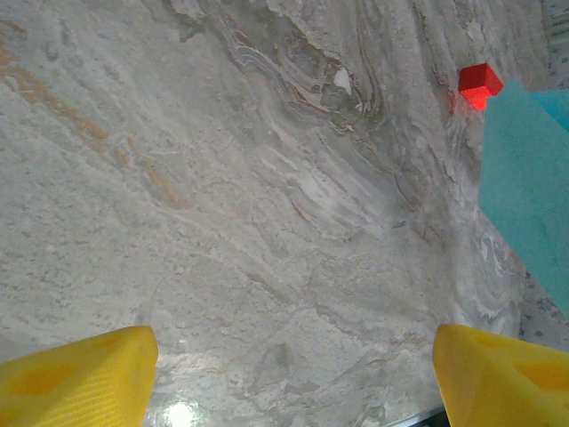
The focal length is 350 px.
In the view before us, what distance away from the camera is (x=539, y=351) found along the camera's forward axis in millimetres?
73

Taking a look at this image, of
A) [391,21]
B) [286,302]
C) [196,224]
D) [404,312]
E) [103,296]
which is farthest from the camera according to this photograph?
[404,312]

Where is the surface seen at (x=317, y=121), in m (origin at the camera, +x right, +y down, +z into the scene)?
(0.021, -0.068, 0.258)

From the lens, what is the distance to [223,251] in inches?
8.24

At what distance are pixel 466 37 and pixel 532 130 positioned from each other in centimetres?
23.9

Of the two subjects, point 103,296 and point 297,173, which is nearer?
point 103,296

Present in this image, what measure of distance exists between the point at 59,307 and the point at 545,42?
2.876 ft

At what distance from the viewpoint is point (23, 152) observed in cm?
14.3

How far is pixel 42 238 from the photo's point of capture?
14.8 centimetres

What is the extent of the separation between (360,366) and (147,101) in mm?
270

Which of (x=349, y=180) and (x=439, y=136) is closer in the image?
(x=349, y=180)

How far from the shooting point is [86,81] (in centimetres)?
15.7

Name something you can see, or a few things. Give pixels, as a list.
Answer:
- paper plane [529,178]

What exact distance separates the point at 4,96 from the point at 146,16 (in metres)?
0.07

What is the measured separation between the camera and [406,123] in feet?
1.12

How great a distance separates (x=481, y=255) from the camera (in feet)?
1.62

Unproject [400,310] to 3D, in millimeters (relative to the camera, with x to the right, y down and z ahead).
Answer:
(112, 97, 350)

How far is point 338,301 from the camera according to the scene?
28.4 cm
